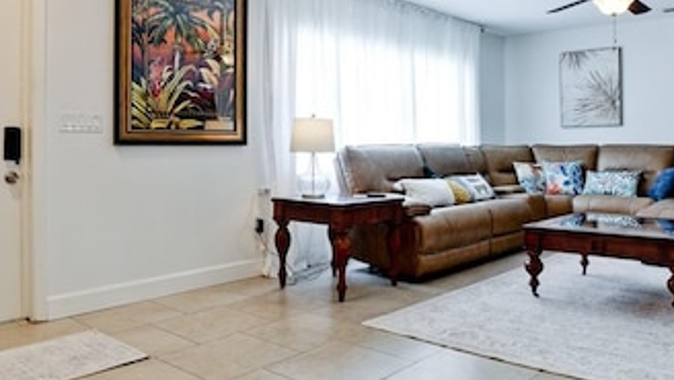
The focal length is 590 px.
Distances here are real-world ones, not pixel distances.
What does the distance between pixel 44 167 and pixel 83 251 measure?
0.55m

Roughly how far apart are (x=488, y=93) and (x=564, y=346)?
15.3 ft

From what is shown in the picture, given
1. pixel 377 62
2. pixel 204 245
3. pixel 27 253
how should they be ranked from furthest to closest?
pixel 377 62 → pixel 204 245 → pixel 27 253

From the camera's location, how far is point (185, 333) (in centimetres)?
327

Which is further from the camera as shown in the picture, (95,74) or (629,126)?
(629,126)

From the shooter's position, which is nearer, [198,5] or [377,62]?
[198,5]

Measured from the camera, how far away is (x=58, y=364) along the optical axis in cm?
288

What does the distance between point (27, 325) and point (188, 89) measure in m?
1.68

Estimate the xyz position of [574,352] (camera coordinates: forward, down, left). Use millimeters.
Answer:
(2757, 765, -1130)

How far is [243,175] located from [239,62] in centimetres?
83

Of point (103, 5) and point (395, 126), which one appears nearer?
point (103, 5)

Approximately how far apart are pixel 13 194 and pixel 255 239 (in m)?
1.62

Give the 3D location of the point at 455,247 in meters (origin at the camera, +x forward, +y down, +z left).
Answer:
(4.41, 0.43, -0.90)

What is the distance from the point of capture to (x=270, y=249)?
4.56 metres

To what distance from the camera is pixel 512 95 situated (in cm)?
724

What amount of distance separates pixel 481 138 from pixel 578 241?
3572 millimetres

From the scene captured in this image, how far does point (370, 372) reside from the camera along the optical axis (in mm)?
2639

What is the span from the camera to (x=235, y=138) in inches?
171

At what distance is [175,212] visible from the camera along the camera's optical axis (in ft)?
13.5

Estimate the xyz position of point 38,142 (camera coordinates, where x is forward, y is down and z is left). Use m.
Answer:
(3.50, -0.28, 1.67)

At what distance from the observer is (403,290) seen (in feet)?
13.3

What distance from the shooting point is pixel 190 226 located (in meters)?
4.18

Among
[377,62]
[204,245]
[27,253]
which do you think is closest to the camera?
[27,253]
